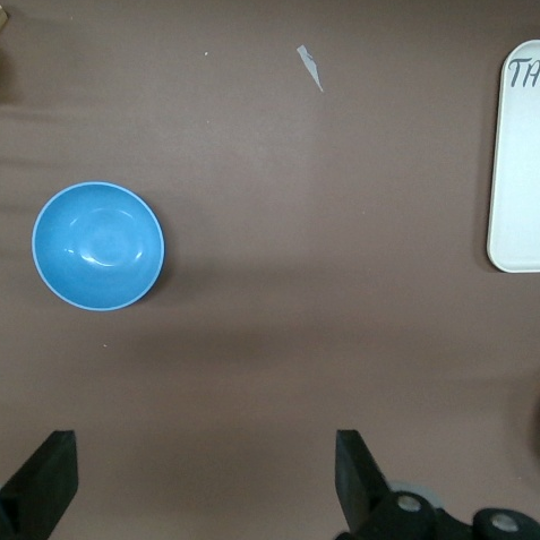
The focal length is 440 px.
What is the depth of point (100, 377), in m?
0.529
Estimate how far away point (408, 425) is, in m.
0.565
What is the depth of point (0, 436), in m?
0.534
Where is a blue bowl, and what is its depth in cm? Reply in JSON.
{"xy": [97, 242], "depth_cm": 49.3}
